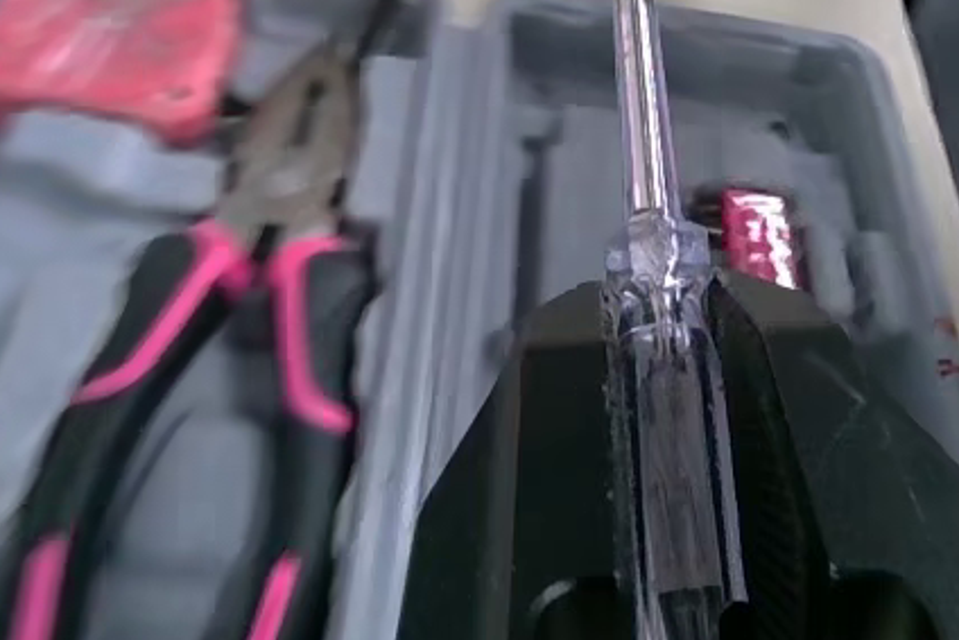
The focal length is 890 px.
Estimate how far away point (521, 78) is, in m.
0.240
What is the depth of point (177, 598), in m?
0.158
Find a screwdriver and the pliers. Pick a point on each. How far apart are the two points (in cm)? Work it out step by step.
Screwdriver: pixel (690, 487), depth ≈ 7.7 cm
Pliers: pixel (197, 277), depth ≈ 17.7 cm
Gap across the image ≈ 8.8 cm
Depth gap = 17.7 - 7.7 = 10.0 cm
Total distance = sqrt(gap across the image^2 + depth gap^2) = sqrt(8.8^2 + 10.0^2) = 13.3 cm
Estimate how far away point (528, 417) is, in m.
0.070
